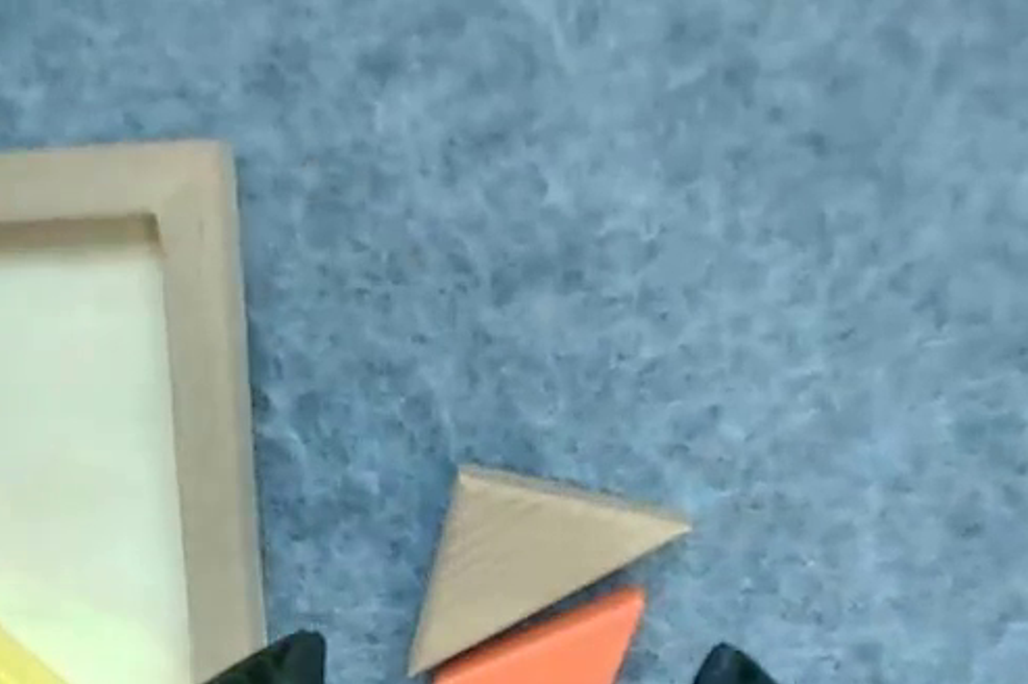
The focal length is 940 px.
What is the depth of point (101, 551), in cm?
15.1
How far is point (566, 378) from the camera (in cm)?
14.0
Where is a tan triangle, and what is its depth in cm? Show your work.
Pixel: (524, 541)
Edges: (480, 468), (551, 603)
Apparent size = √((551 − 480)² + (603 − 468)²) = 153 px
True size ≈ 2.3 cm
Distance from the camera = focal length × true size ÷ apparent size = 940 × 2.3 ÷ 153 = 14.1 cm
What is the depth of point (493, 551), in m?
0.137
